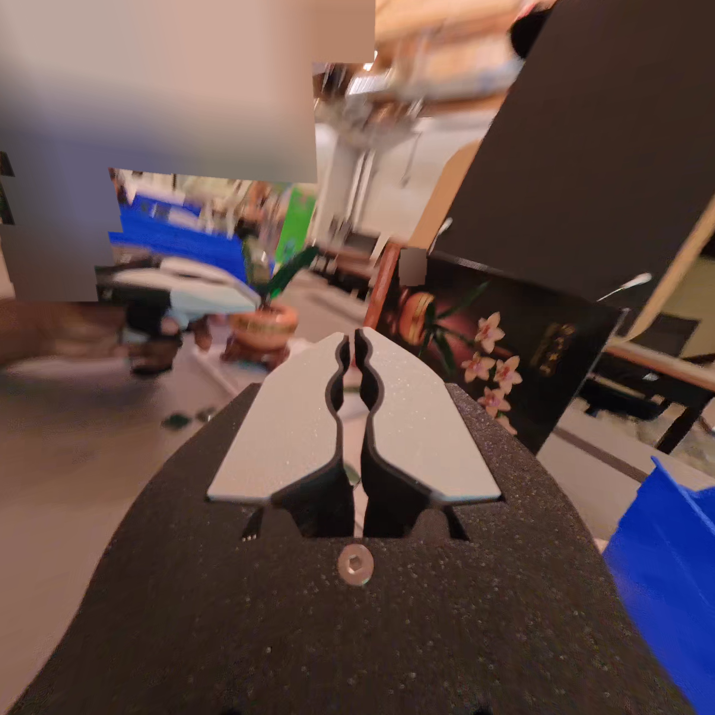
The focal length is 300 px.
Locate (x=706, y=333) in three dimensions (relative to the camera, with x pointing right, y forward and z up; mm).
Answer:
(5299, 4558, 359)

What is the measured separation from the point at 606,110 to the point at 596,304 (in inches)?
12.01

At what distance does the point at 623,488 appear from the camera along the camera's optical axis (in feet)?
1.189

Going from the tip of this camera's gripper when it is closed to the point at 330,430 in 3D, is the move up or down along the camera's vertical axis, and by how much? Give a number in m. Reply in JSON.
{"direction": "down", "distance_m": 0.029}

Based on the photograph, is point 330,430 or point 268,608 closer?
point 268,608

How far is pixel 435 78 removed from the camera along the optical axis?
324.4 cm

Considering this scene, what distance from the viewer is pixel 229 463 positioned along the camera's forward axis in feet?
0.230

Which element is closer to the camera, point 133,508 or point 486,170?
point 133,508

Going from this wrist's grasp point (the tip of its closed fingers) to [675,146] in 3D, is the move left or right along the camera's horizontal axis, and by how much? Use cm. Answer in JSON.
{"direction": "right", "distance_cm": 35.0}

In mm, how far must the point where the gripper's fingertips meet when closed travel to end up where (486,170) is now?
455

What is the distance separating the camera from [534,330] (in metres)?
0.290

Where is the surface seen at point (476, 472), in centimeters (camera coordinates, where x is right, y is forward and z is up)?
(2.7, 6.9, -2.6)

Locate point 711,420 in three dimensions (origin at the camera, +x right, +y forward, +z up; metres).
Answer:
(3.949, 3.346, -0.704)

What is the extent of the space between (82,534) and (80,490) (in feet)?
0.105

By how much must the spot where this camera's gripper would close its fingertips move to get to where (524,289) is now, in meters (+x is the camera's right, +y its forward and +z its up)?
(0.165, 0.150, 0.056)

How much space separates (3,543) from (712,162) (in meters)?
0.634

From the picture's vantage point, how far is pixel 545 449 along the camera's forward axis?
0.395m

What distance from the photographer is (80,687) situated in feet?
0.124

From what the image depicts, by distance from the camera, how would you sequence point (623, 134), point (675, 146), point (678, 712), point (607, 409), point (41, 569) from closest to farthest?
1. point (678, 712)
2. point (41, 569)
3. point (675, 146)
4. point (623, 134)
5. point (607, 409)

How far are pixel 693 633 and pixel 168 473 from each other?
208 millimetres

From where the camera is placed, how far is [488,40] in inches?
114.48

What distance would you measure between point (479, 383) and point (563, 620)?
30.5 cm

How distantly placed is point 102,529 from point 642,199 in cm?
56.4

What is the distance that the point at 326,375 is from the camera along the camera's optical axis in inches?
3.83

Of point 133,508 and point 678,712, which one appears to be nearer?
point 678,712

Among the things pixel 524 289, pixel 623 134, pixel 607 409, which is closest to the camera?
pixel 524 289

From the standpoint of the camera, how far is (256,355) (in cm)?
35.0
